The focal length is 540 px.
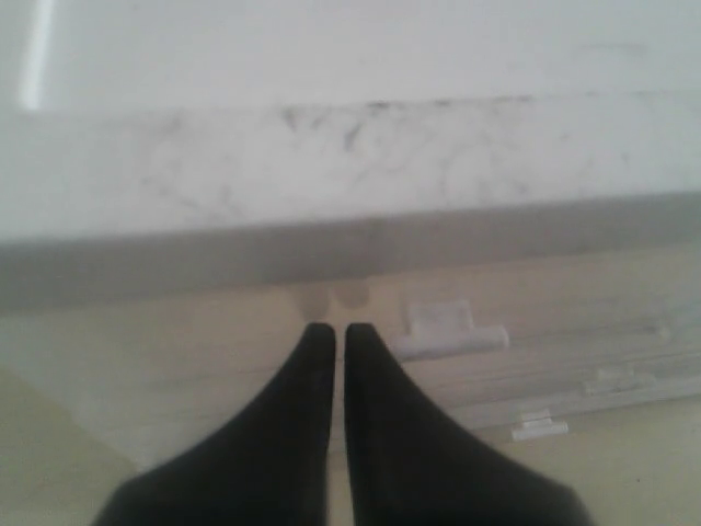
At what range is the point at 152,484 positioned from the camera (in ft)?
0.185

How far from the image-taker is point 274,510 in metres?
0.050

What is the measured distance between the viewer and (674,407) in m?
0.312

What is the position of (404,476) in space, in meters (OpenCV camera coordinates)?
(0.006, 0.026, 0.060)

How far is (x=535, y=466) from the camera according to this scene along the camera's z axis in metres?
0.289

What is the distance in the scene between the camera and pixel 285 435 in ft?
0.233

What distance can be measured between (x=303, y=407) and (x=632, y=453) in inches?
11.24

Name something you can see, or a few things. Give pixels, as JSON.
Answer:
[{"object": "white tab handle", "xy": [444, 326]}]

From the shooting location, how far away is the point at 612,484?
0.945 ft

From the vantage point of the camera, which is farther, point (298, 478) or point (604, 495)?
point (604, 495)

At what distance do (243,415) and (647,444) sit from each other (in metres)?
0.301

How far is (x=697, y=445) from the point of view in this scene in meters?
0.302

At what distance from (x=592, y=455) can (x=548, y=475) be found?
2.8 cm

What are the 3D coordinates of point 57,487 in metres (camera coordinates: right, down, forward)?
(-0.140, 0.120, 0.262)

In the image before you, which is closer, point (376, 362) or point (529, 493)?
point (529, 493)

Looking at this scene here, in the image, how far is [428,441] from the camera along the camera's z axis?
0.071m
